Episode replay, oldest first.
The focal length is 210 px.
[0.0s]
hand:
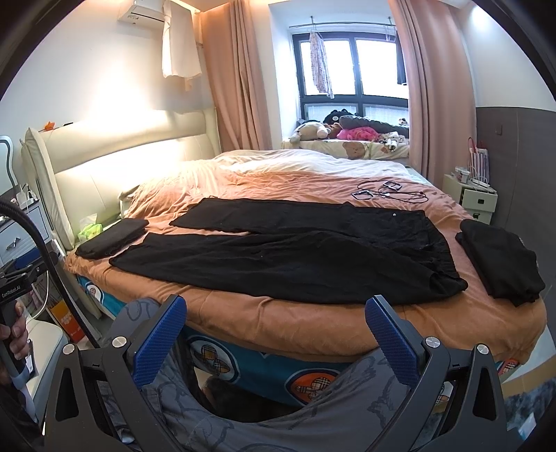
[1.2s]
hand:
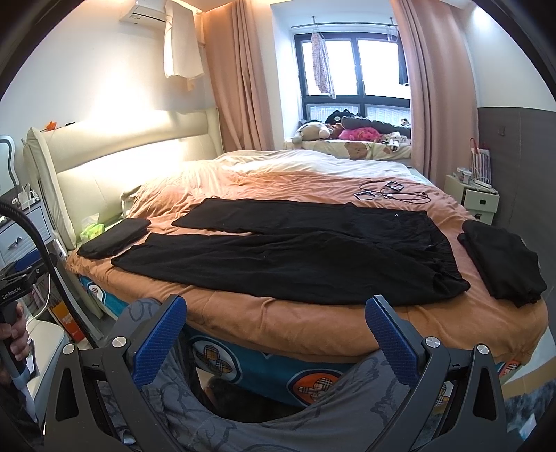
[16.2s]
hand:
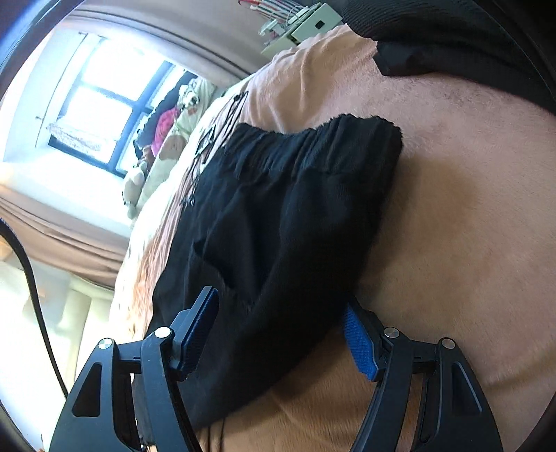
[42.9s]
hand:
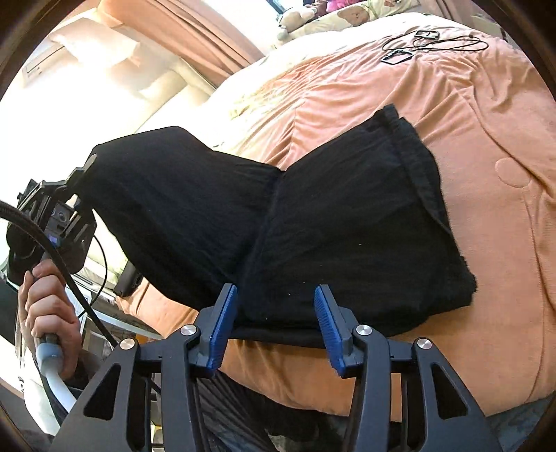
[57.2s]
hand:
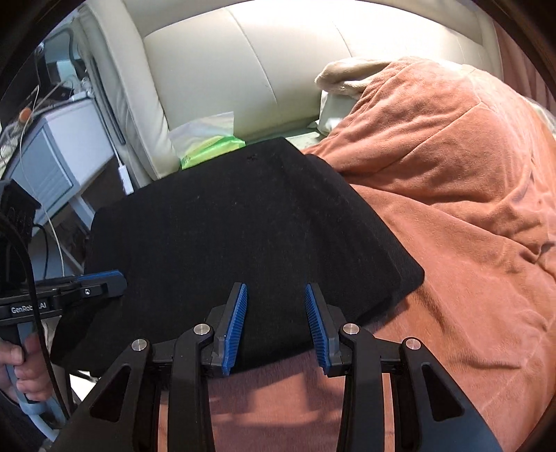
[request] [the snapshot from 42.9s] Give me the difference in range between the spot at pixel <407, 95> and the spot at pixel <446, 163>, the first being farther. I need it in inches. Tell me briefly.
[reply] Just about 3 inches.
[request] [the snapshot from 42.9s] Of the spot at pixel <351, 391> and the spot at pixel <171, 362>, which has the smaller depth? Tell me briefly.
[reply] The spot at pixel <171, 362> is closest.
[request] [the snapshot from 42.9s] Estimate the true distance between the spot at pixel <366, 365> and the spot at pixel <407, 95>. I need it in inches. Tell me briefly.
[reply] They're about 17 inches apart.
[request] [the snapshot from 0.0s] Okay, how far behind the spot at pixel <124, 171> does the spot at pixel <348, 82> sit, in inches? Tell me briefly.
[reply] 43 inches behind.
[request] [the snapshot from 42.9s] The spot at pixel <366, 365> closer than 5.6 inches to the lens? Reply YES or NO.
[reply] YES
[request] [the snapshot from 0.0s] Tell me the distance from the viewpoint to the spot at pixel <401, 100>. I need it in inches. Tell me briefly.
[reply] I'd estimate 74 inches.
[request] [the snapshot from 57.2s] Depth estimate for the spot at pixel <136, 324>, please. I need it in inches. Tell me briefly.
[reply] About 5 inches from the camera.
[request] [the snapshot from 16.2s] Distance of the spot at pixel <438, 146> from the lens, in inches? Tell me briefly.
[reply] Depth: 4 inches.
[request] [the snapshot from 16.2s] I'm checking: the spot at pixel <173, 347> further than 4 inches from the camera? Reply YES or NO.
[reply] NO
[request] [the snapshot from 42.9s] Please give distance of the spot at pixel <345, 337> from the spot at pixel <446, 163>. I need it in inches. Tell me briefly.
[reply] My estimate is 10 inches.
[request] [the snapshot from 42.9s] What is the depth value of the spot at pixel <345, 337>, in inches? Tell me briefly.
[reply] That's 3 inches.
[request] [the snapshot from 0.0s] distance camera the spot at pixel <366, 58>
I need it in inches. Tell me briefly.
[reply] That's 70 inches.
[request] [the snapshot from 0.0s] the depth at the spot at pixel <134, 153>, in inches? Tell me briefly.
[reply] About 38 inches from the camera.
